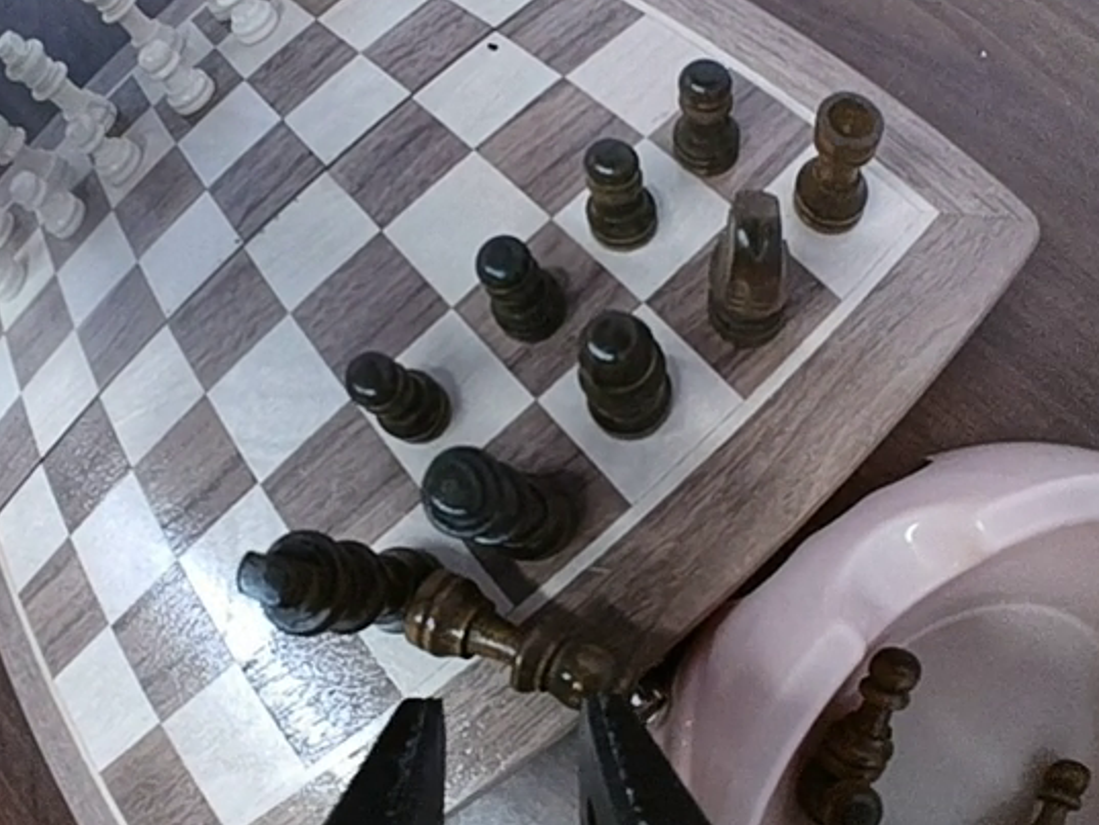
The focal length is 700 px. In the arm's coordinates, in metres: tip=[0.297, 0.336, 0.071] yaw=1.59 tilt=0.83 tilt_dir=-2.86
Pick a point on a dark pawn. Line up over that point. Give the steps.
Dark pawn: at (406, 402)
Spot straight below the gripper: (547, 710)
Error right in the picture ~ -0.024 m
Error up in the picture ~ 0.058 m
Picture right, in the arm's axes = (cos(yaw), sin(yaw)) = (cos(1.59), sin(1.59)) = (-0.019, 1.000)
Picture up, in the arm's axes = (-sin(yaw), cos(yaw)) = (-1.000, -0.019)
Move = error right * picture right + error up * picture up = -0.024 * (-0.019, 1.000) + 0.058 * (-1.000, -0.019) = (-0.058, -0.025) m
Target = tip + move = (0.297, 0.336) + (-0.058, -0.025) = (0.239, 0.311) m
Length of the move = sqrt((-0.058)**2 + (-0.025)**2) = 0.063 m
Lined up already (within 0.02 m)? 0.063 >= 0.02, so no
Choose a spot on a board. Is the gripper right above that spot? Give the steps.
Board: at (148, 418)
Spot straight below the gripper: (547, 710)
Error right in the picture ~ -0.108 m
Error up in the picture ~ 0.066 m
Picture right, in the arm's axes = (cos(yaw), sin(yaw)) = (cos(1.59), sin(1.59)) = (-0.019, 1.000)
Picture up, in the arm's axes = (-sin(yaw), cos(yaw)) = (-1.000, -0.019)
Move = error right * picture right + error up * picture up = -0.108 * (-0.019, 1.000) + 0.066 * (-1.000, -0.019) = (-0.064, -0.109) m
Target = tip + move = (0.297, 0.336) + (-0.064, -0.109) = (0.233, 0.227) m
Length of the move = sqrt((-0.064)**2 + (-0.109)**2) = 0.126 m
Lined up (within 0.02 m)? 0.126 >= 0.02, so no
